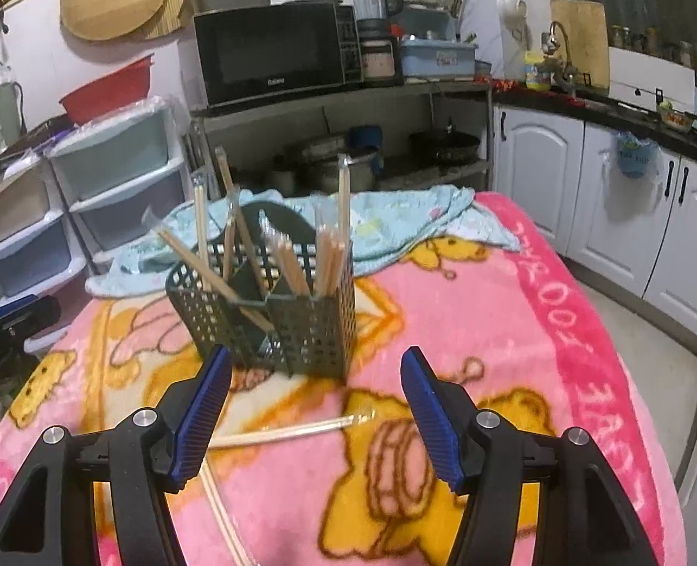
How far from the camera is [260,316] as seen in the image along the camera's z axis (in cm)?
29.8

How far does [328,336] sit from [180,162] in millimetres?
696

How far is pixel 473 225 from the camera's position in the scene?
21.37 inches

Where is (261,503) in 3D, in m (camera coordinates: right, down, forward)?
(-0.065, 0.180, 0.220)

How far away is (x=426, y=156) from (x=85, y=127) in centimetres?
123.3

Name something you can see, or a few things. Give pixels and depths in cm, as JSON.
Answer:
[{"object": "microwave", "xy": [276, 49], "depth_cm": 68.2}, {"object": "dark perforated utensil basket", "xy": [276, 315], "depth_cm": 28.3}]

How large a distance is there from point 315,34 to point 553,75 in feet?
4.23

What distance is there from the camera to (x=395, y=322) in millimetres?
384

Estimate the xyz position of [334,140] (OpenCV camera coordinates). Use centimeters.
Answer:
(-3.8, -46.4, 102.1)

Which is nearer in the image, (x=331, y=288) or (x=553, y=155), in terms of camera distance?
(x=331, y=288)

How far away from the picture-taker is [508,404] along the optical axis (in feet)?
0.91

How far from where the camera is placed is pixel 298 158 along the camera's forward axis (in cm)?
102.3

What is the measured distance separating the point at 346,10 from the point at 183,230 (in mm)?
768

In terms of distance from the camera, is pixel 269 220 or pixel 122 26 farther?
pixel 122 26

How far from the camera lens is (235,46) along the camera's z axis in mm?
628

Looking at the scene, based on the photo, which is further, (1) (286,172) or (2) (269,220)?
(1) (286,172)

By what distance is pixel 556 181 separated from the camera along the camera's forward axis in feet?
3.64

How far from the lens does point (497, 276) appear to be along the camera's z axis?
43.0 cm
